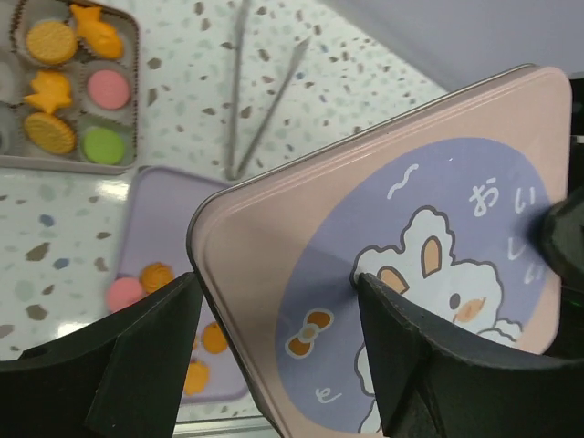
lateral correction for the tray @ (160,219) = left
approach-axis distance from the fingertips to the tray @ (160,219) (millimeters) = 233
